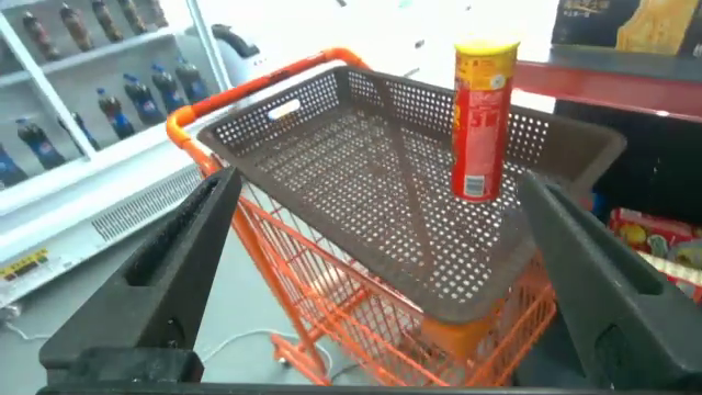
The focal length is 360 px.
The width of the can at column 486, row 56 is six centimetres.
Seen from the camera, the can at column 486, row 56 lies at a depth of thirty-six centimetres.
